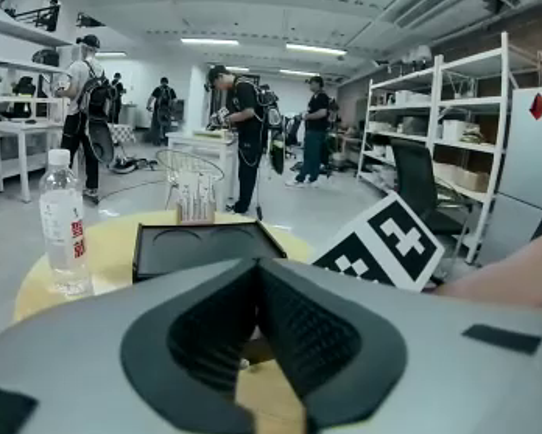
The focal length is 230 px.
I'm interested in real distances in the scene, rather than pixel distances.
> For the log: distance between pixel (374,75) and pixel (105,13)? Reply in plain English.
The straight-line distance between pixel (374,75) and pixel (105,13) is 17.7 feet.
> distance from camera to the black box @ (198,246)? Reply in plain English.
The depth of the black box @ (198,246) is 1.3 feet.
